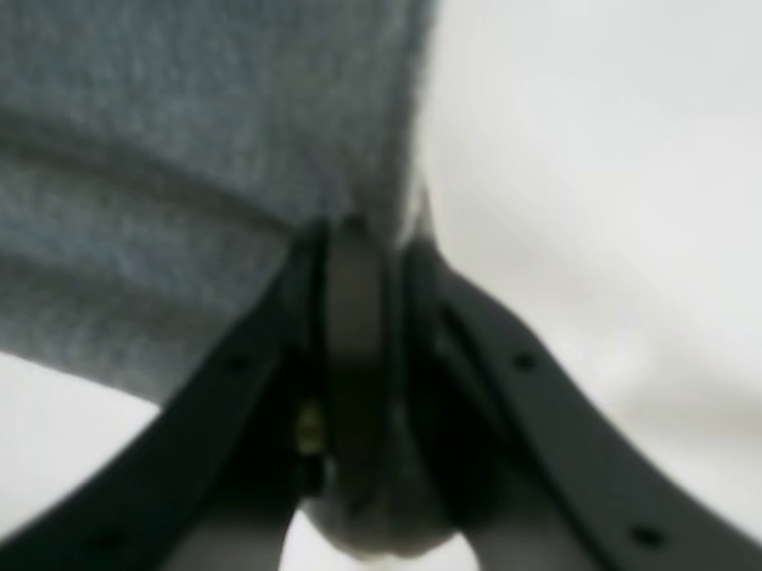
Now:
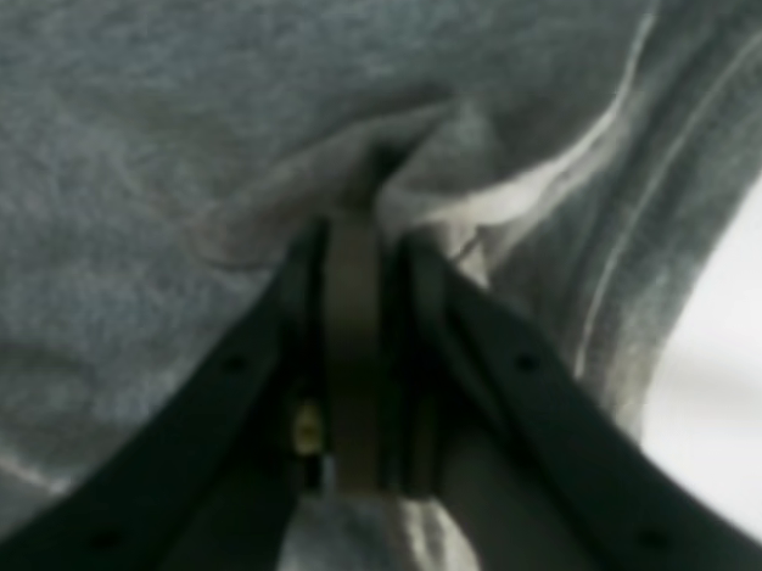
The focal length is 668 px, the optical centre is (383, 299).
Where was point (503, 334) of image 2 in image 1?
on the gripper
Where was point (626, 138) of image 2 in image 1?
out of view
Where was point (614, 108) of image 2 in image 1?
out of view
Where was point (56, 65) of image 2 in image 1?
out of view
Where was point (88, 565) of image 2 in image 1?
on the gripper
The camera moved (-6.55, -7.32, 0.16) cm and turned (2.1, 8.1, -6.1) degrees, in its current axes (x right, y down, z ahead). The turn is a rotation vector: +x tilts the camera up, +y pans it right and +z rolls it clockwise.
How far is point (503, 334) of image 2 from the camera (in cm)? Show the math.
Match in image 1: it moves with the camera, so can't triangulate
Depth by eye ~ 8.9 cm
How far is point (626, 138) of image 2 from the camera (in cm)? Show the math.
Match in image 1: out of view, so can't triangulate
Depth by eye ~ 10.9 cm
